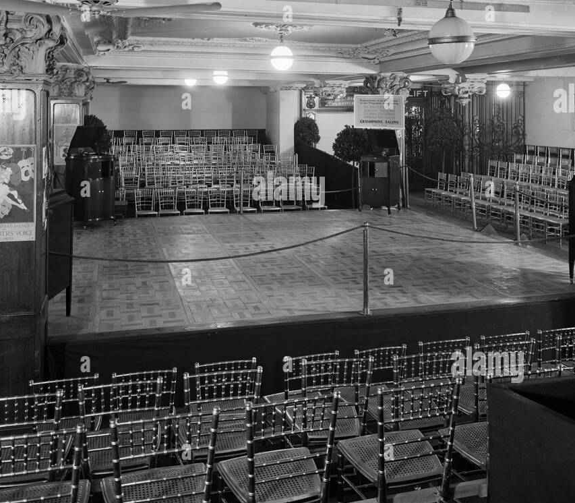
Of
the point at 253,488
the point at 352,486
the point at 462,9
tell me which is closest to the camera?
the point at 253,488

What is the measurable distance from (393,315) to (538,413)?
366 centimetres

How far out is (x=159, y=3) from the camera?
5778 millimetres

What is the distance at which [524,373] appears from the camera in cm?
499

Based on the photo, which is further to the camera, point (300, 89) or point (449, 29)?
point (300, 89)

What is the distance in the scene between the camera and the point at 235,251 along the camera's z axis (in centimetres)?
996

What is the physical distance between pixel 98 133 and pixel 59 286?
24.0 feet

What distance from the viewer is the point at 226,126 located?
20.6 meters

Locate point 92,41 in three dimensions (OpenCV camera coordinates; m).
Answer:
(-2.97, -3.20, 10.38)

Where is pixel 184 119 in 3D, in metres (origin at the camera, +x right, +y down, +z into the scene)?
(-3.07, -3.94, 20.35)

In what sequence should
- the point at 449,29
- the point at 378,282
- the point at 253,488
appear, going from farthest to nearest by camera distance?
the point at 378,282, the point at 449,29, the point at 253,488

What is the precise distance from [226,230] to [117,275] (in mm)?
3416

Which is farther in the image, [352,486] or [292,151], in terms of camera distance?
[292,151]

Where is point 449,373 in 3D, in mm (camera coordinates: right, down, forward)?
(1282, 963, 5483)

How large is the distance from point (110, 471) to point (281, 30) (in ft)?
26.1

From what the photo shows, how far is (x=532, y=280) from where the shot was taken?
838 cm

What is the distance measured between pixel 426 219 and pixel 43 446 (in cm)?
1002

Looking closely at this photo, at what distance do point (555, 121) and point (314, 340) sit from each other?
12083 millimetres

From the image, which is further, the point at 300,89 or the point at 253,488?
the point at 300,89

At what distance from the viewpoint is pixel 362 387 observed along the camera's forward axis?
532 centimetres

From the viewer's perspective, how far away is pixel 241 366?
21.7 ft

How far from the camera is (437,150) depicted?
19558 millimetres

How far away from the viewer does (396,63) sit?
13116mm
